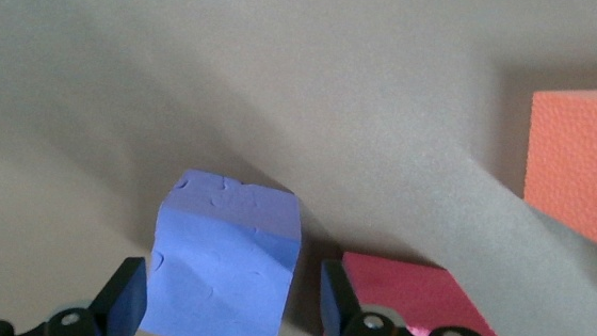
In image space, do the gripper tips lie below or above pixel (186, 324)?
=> In the image, the gripper tips are above pixel (186, 324).
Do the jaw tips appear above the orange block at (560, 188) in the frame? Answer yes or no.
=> No.
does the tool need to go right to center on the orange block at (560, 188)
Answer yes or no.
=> yes
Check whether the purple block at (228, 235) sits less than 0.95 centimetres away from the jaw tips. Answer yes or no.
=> no
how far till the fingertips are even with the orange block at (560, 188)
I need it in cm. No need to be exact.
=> 3 centimetres along the approach axis.
